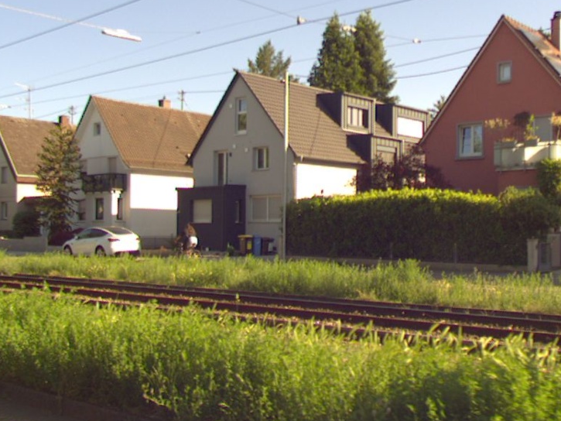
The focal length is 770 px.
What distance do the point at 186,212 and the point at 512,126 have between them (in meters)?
19.8

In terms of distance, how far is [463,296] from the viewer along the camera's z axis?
14.5 meters

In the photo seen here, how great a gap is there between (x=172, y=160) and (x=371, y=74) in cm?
1922

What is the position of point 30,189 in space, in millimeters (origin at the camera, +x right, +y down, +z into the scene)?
(-19771, -1668, 62328)

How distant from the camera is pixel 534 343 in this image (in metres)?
10.1

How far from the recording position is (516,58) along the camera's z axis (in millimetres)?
32164

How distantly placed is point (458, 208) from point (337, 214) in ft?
18.2

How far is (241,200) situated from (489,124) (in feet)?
53.7

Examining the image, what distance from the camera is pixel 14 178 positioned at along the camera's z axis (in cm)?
6143

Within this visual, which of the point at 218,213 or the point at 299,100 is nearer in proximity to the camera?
the point at 218,213

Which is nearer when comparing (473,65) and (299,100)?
(473,65)

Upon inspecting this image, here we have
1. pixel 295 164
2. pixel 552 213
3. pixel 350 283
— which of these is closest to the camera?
pixel 350 283

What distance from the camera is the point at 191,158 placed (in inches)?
2189

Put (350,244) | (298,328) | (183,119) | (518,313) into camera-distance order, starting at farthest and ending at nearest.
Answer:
(183,119) > (350,244) > (518,313) > (298,328)

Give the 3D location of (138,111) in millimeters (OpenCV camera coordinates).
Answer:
(-10124, -6906, 56100)

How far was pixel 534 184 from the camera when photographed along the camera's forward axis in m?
29.5

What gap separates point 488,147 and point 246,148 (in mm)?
15006

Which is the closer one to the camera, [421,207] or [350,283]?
[350,283]

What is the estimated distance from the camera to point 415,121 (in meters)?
52.3

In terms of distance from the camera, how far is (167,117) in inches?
2282

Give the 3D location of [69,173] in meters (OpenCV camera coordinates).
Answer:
(-15.12, -2.56, 56.31)

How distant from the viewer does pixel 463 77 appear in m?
33.7

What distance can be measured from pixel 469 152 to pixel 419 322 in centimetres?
2242
